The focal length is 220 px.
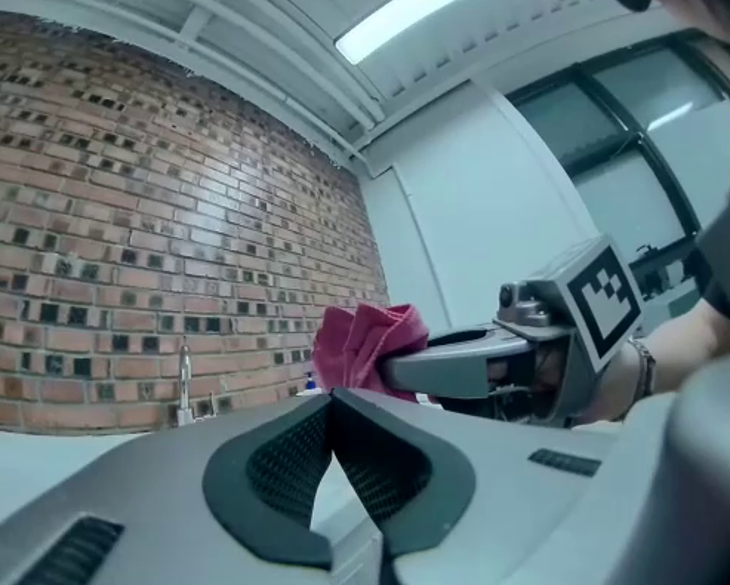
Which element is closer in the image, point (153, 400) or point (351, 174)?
point (153, 400)

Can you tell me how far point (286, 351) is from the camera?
800 mm

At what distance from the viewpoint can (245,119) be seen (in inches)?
36.03

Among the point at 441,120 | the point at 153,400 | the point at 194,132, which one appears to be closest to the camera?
the point at 153,400

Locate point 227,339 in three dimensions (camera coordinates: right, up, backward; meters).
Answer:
(-0.430, -0.156, -0.614)

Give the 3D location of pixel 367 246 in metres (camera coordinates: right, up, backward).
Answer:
(0.026, 0.345, -1.661)

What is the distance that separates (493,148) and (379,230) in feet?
3.492

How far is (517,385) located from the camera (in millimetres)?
134

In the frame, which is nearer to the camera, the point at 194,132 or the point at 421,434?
the point at 421,434

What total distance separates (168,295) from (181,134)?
68.3 centimetres

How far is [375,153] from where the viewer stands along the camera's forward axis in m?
1.877

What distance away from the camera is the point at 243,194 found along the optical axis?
2.656 feet

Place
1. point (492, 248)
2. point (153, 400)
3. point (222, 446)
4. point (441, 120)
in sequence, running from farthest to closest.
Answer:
1. point (441, 120)
2. point (492, 248)
3. point (153, 400)
4. point (222, 446)

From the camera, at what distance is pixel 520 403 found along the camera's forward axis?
144mm

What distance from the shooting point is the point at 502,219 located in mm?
1339

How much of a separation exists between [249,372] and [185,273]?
1.252 ft

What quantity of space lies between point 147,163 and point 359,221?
1387mm

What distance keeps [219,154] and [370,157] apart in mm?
1504

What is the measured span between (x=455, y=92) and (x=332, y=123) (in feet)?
3.701

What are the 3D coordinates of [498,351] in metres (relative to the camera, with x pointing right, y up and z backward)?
(0.084, -0.037, -0.132)

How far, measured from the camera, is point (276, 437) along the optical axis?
2.48 inches

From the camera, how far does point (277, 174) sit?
3.371 ft
